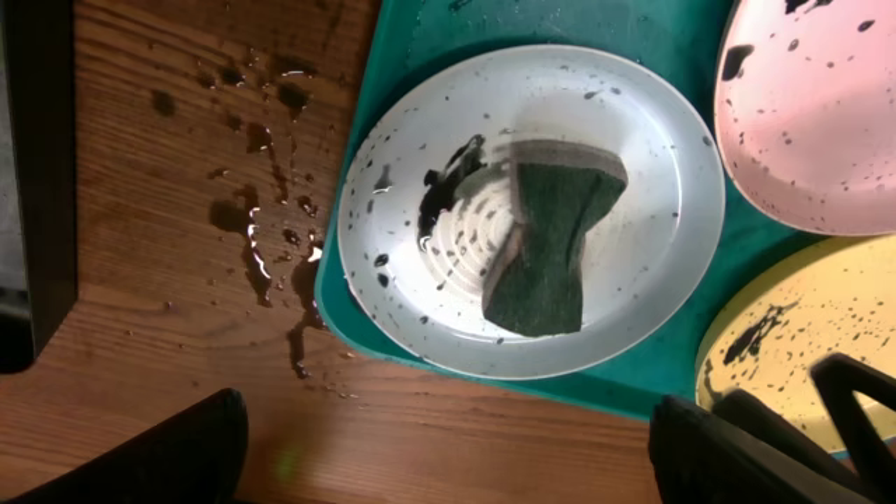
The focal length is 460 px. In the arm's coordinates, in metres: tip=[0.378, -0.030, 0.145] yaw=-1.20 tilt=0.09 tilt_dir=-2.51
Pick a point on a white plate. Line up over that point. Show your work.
White plate: pixel (536, 91)
Going straight down, the gripper lands at: (441, 165)
Error right in the picture ≈ 0.043 m
Error up in the picture ≈ 0.035 m
Picture right, in the arm's axes = (cos(yaw), sin(yaw)) = (cos(-1.20), sin(-1.20)) = (0.362, -0.932)
Picture up, in the arm's axes = (-sin(yaw), cos(yaw)) = (0.932, 0.362)
Move = error right × picture right + error up × picture up = 0.043 × (0.362, -0.932) + 0.035 × (0.932, 0.362) = (0.048, -0.027) m
Goal = tip + move = (0.378, -0.030) + (0.048, -0.027) = (0.426, -0.057) m
Length of the move = √(0.048² + (-0.027)²) = 0.055 m
Lined up to begin with (within 0.02 m)? 0.055 ≥ 0.02, so no
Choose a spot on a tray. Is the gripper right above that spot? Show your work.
Tray: pixel (434, 32)
Going straight down, the gripper lands at: (441, 165)
Error right in the picture ≈ -0.003 m
Error up in the picture ≈ 0.058 m
Picture right, in the arm's axes = (cos(yaw), sin(yaw)) = (cos(-1.20), sin(-1.20)) = (0.362, -0.932)
Picture up, in the arm's axes = (-sin(yaw), cos(yaw)) = (0.932, 0.362)
Move = error right × picture right + error up × picture up = -0.003 × (0.362, -0.932) + 0.058 × (0.932, 0.362) = (0.053, 0.024) m
Goal = tip + move = (0.378, -0.030) + (0.053, 0.024) = (0.431, -0.006) m
Length of the move = √(0.053² + 0.024²) = 0.058 m
Lined up (within 0.02 m)? 0.058 ≥ 0.02, so no
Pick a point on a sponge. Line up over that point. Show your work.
Sponge: pixel (567, 175)
Going straight down, the gripper lands at: (441, 165)
Error right in the picture ≈ 0.054 m
Error up in the picture ≈ 0.006 m, after correcting for the viewing angle (in raw pixels, the point is below the landing spot)
Picture right, in the arm's axes = (cos(yaw), sin(yaw)) = (cos(-1.20), sin(-1.20)) = (0.362, -0.932)
Picture up, in the arm's axes = (-sin(yaw), cos(yaw)) = (0.932, 0.362)
Move = error right × picture right + error up × picture up = 0.054 × (0.362, -0.932) + 0.006 × (0.932, 0.362) = (0.025, -0.048) m
Goal = tip + move = (0.378, -0.030) + (0.025, -0.048) = (0.403, -0.078) m
Length of the move = √(0.025² + (-0.048)²) = 0.054 m
Lined up to begin with (within 0.02 m)? 0.054 ≥ 0.02, so no
